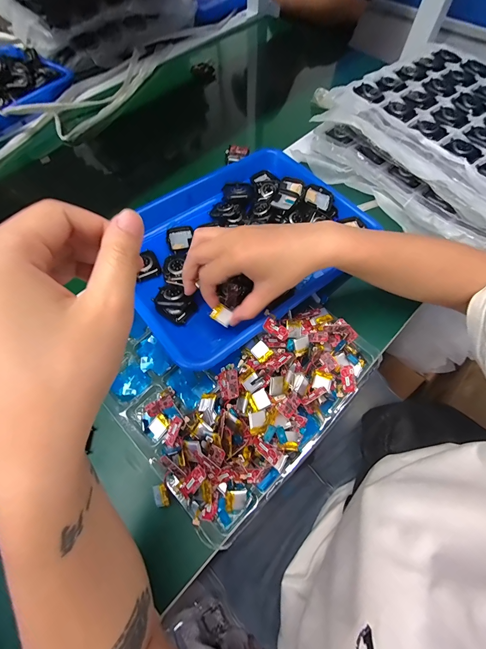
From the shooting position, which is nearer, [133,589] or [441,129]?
[133,589]

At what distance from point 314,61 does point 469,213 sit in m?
0.974

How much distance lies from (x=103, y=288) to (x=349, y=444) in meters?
0.486

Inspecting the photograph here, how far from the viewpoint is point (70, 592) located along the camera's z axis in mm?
138

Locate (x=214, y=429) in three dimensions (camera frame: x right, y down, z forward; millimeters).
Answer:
(-28, 102, 276)

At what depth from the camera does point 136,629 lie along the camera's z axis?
0.602ft

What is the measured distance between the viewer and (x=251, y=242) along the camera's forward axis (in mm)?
248

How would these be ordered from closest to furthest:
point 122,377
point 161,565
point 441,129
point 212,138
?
point 161,565 → point 122,377 → point 441,129 → point 212,138

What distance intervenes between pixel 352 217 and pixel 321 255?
0.179 m

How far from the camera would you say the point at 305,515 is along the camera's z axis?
1.380ft

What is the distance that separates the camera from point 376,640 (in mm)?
171

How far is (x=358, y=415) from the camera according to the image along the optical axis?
0.496 m

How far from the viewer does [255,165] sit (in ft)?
1.457

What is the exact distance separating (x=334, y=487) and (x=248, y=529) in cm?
14.1

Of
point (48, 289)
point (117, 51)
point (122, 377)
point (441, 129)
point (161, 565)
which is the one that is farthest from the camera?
point (117, 51)

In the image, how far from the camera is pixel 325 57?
3.146ft

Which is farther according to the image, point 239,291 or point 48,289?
point 239,291

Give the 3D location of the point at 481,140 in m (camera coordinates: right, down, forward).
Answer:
(0.306, -0.235, 0.365)

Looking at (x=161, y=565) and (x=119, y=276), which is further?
(x=161, y=565)

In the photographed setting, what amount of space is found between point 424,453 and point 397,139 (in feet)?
1.353

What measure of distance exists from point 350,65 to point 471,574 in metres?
1.311

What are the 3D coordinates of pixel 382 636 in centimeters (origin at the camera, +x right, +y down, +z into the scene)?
(8.5, 18.8, 17.2)

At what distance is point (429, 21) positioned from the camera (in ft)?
1.557
